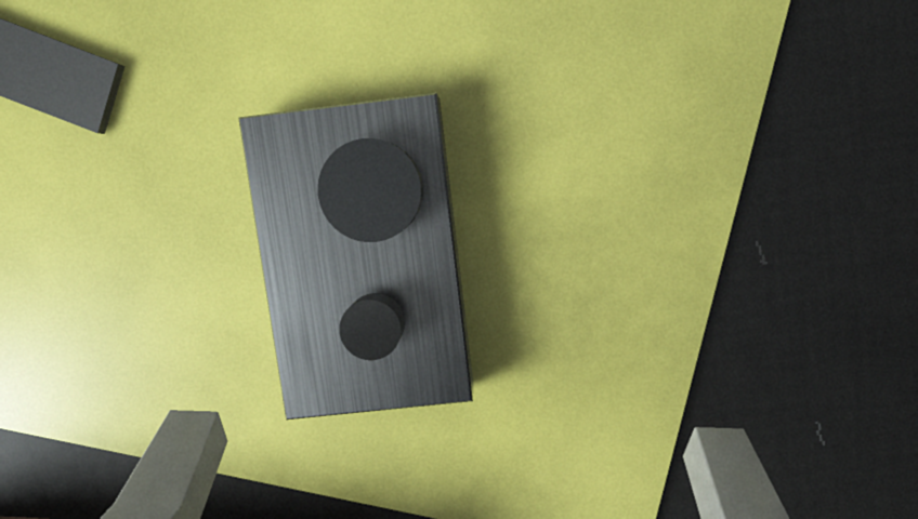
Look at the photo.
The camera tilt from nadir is 8 degrees.
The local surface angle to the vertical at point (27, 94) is 90 degrees.
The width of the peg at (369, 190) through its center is 2 centimetres.
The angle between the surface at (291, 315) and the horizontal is 0 degrees.
